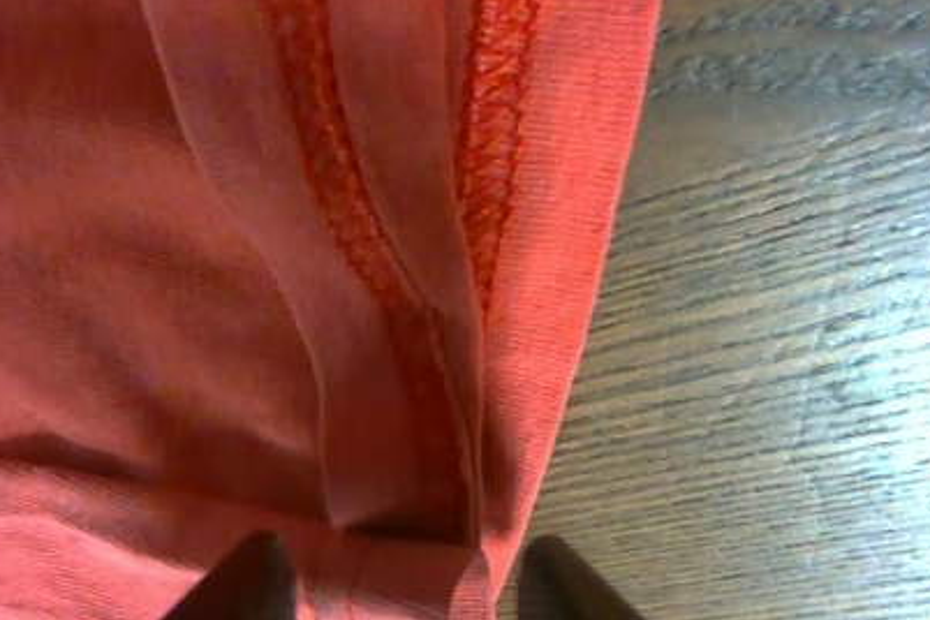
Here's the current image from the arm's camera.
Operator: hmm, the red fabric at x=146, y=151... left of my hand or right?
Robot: left
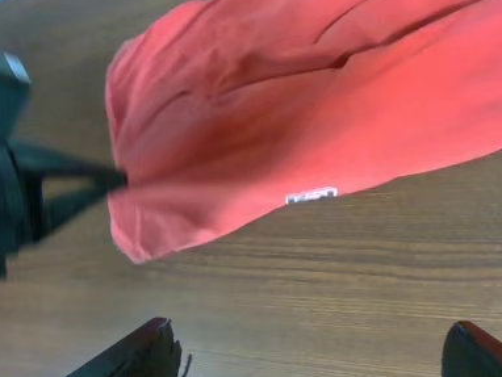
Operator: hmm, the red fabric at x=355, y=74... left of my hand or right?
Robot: right
